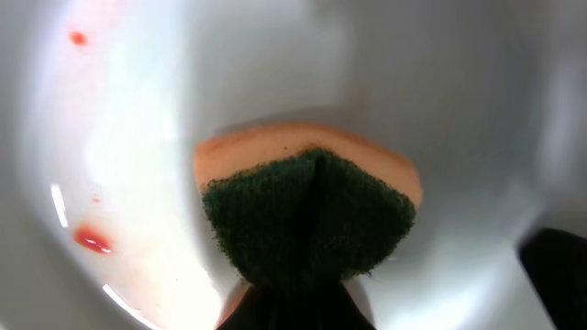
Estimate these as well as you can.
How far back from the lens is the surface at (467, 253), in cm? The surface at (467, 253) sits about 11cm away.
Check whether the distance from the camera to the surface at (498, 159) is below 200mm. yes
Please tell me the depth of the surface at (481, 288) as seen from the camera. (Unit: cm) 11cm or so.
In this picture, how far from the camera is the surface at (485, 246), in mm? Close to 110mm.
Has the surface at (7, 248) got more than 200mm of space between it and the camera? no
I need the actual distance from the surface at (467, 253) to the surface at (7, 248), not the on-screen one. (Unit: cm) Roughly 15cm in a straight line.
